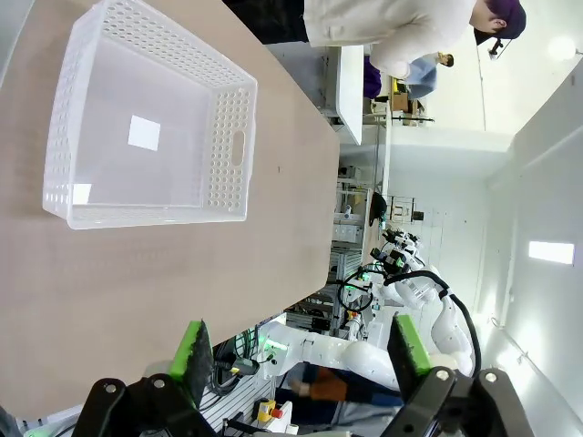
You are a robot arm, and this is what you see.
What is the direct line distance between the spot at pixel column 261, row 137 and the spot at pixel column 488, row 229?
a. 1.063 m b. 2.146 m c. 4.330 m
c
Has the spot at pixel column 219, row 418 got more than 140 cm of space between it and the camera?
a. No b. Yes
a
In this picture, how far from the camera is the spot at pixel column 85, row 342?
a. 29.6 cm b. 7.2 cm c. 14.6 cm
a
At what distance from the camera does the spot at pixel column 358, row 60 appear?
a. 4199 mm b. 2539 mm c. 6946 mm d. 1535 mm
d
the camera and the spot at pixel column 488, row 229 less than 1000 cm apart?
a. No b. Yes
b
